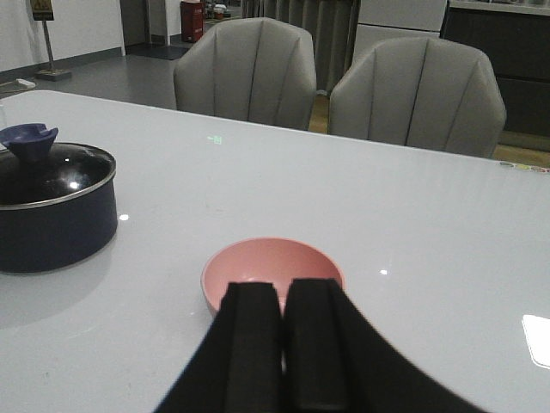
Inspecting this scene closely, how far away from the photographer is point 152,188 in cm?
67.0

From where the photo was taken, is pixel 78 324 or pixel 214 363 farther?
pixel 78 324

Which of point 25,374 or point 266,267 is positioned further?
point 266,267

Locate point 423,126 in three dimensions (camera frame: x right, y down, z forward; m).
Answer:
(0.451, -0.211, 1.273)

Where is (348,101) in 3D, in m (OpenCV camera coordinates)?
(0.222, -0.276, 1.240)

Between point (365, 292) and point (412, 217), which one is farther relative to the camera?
point (412, 217)

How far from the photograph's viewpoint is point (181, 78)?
137.1 cm

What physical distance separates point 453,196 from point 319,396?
2.280 feet

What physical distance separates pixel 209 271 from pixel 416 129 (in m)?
1.035

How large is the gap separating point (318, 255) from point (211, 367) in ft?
1.210

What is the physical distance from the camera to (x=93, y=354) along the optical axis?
1.258ft

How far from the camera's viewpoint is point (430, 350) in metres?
0.410

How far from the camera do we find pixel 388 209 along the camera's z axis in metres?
0.653

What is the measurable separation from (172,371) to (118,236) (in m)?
0.230

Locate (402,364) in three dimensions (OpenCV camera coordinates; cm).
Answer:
(2.3, 2.9, 7.4)

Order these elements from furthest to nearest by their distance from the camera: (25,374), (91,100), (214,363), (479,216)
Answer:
(91,100), (479,216), (25,374), (214,363)

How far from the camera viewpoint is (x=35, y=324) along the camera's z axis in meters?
0.409

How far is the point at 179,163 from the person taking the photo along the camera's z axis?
0.759m

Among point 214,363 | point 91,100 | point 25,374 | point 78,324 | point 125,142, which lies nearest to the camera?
point 214,363

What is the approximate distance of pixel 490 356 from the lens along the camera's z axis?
408mm

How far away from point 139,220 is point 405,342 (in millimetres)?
371

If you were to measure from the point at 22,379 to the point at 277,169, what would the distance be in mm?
502

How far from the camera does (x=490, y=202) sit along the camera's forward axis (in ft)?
2.268
